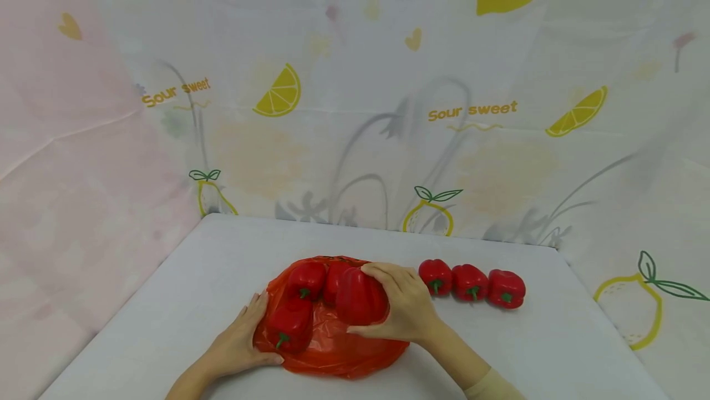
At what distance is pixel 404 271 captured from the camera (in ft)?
1.236

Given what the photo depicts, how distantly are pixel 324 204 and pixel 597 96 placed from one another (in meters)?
0.608

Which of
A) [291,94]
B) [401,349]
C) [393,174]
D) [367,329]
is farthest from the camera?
[393,174]

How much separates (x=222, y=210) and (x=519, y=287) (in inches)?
29.49

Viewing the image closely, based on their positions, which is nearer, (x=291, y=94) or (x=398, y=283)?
(x=398, y=283)

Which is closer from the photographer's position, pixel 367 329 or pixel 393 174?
pixel 367 329

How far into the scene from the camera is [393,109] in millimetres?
518

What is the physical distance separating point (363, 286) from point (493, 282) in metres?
0.317

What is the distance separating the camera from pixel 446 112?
0.520 metres

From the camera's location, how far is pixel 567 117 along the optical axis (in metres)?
0.505

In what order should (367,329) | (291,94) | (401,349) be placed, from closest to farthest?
(367,329) < (401,349) < (291,94)

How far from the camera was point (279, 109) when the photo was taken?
52.7cm

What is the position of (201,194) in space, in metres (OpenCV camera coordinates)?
(-0.426, -0.018, 0.695)

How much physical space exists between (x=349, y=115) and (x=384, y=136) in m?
0.088

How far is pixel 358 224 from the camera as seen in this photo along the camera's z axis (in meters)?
0.715

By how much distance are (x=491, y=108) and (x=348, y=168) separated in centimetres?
32.1

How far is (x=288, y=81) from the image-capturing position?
0.492 meters

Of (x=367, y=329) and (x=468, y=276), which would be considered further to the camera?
(x=468, y=276)

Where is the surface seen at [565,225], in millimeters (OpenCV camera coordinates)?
(517, 73, 664)

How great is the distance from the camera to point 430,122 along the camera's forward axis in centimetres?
53.5

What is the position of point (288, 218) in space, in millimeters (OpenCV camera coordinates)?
(-201, 55, 718)

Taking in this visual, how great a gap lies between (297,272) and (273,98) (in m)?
0.382

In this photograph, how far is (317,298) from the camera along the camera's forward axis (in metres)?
0.520
